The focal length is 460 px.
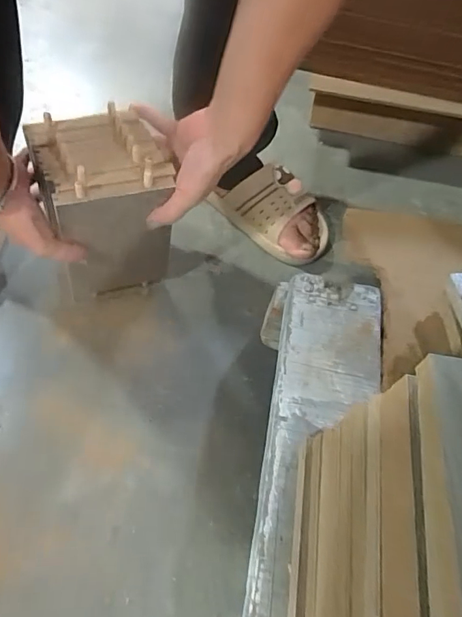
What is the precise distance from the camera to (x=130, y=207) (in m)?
0.448

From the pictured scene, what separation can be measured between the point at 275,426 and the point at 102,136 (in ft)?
1.058

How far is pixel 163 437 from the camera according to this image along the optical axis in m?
0.482

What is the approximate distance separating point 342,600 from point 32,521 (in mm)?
305

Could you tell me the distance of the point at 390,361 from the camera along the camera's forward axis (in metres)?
0.436

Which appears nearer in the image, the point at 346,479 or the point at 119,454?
the point at 346,479

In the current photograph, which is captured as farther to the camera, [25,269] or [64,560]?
[25,269]

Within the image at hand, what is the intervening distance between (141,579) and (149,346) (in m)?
0.239

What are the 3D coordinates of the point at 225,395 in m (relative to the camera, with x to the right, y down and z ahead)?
(-0.008, 0.097, 0.519)

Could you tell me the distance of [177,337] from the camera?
555mm

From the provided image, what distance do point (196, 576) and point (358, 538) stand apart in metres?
0.220

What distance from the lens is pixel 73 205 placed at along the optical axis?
42.7 centimetres

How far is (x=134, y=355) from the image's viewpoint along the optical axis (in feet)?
1.747

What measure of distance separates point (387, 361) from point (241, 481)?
186mm

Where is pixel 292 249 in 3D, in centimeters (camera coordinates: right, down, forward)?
(8.1, -8.1, 63.7)

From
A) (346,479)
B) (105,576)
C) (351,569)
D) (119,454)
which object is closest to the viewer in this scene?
(351,569)

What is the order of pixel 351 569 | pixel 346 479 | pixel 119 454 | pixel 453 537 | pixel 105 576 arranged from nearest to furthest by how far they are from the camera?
pixel 453 537, pixel 351 569, pixel 346 479, pixel 105 576, pixel 119 454

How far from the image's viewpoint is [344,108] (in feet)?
3.075

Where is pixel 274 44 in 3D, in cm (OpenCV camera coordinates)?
(3.2, -19.9, 35.0)

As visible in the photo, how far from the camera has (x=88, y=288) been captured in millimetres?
548

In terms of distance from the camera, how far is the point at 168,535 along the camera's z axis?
430 mm

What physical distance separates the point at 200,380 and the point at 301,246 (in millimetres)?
233

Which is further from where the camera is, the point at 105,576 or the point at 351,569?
the point at 105,576
